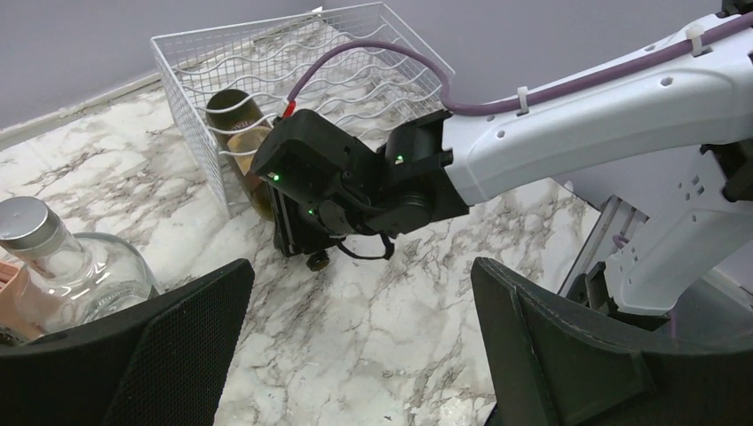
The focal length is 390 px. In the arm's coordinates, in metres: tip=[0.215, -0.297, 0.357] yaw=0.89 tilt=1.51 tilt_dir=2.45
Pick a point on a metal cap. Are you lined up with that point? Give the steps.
Metal cap: pixel (24, 220)
Spot straight below the gripper: (305, 416)
Offset right in the picture ≈ -0.197 m
Offset up in the picture ≈ 0.070 m
Picture right, in the arm's axes = (cos(yaw), sin(yaw)) = (cos(0.89), sin(0.89)) = (0.629, 0.777)
Picture up, in the arm's axes = (-sin(yaw), cos(yaw)) = (-0.777, 0.629)
Move = offset right · picture right + offset up · picture up = -0.197 · (0.629, 0.777) + 0.070 · (-0.777, 0.629) = (-0.178, -0.109) m
Target = tip + move = (0.215, -0.297) + (-0.178, -0.109) = (0.037, -0.406) m
Distance to move = √((-0.178)² + (-0.109)²) = 0.209 m
Lined up (within 0.02 m)? 0.209 ≥ 0.02, so no
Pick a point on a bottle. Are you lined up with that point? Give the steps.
Bottle: pixel (238, 146)
Spot straight below the gripper: (305, 416)
Offset right in the picture ≈ -0.122 m
Offset up in the picture ≈ 0.294 m
Picture right, in the arm's axes = (cos(yaw), sin(yaw)) = (cos(0.89), sin(0.89)) = (0.629, 0.777)
Picture up, in the arm's axes = (-sin(yaw), cos(yaw)) = (-0.777, 0.629)
Move = offset right · picture right + offset up · picture up = -0.122 · (0.629, 0.777) + 0.294 · (-0.777, 0.629) = (-0.305, 0.090) m
Target = tip + move = (0.215, -0.297) + (-0.305, 0.090) = (-0.090, -0.207) m
Distance to move = √((-0.305)² + 0.090²) = 0.318 m
Lined up (within 0.02 m)? 0.318 ≥ 0.02, so no
